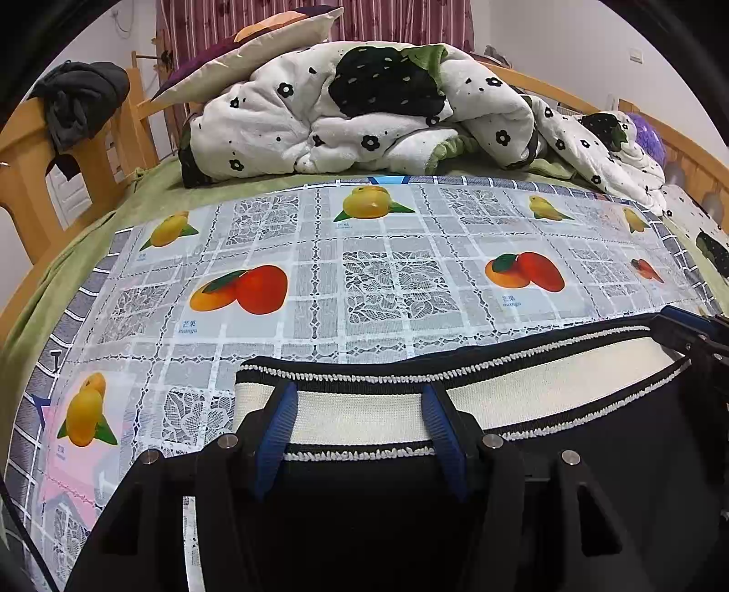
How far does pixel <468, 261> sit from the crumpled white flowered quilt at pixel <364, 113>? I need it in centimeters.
Around 28.2 cm, point to point.
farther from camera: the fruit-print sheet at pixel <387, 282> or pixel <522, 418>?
That would be the fruit-print sheet at pixel <387, 282>.
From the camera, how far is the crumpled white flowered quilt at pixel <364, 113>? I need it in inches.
About 13.0 in.
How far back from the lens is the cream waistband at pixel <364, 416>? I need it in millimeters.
Roughly 114 mm.
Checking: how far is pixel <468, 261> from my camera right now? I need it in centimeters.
The depth is 22.8 cm.
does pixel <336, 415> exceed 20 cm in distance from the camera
No.
